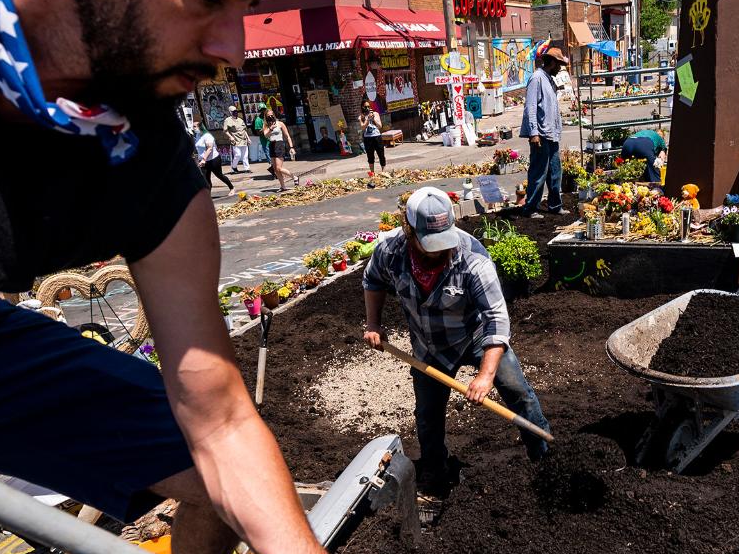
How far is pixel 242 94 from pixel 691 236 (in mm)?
16511

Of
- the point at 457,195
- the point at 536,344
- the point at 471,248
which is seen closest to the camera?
the point at 471,248

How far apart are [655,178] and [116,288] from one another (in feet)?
25.4

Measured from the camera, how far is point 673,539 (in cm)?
281

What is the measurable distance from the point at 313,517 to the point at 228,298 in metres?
5.04

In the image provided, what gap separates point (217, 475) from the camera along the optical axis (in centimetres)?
182

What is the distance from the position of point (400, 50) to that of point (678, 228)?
55.1 feet

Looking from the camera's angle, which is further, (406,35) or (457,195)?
(406,35)

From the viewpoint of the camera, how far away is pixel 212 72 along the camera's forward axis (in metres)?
1.49

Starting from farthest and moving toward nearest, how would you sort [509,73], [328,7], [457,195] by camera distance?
[509,73] > [328,7] > [457,195]

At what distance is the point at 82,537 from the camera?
1.35 meters

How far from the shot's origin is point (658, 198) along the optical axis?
23.6ft

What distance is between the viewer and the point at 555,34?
41903 mm

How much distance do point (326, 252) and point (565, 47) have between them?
20.5 metres

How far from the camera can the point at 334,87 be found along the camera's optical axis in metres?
20.0

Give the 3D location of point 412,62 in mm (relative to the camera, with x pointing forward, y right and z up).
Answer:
(22775, 1633, 7395)

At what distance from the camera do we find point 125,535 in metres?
4.08

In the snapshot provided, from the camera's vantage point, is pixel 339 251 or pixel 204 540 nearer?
pixel 204 540

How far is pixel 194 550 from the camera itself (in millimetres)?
2254

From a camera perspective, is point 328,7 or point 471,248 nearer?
point 471,248

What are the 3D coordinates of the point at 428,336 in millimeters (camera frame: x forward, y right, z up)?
(3968, 381, -352)

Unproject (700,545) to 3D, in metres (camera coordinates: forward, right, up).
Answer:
(2.72, 1.48, -1.21)

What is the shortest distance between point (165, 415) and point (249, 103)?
19497mm
